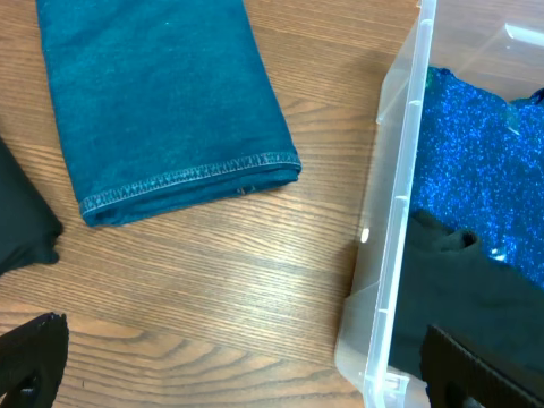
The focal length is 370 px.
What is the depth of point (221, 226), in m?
0.38
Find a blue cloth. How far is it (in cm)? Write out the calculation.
Location: (175, 132)
Edge pixels: (56, 118), (263, 67)
Apparent size = √((263 - 56)² + (118 - 67)²) = 213 px
Actual size ≈ 21.2 cm
Distance from the camera = focal length × actual size / apparent size = 370 × 21.2 / 213 = 36.8 cm
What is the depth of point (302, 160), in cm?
40.9
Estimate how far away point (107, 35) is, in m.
0.37
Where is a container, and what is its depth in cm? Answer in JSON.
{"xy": [517, 47], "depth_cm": 36.0}
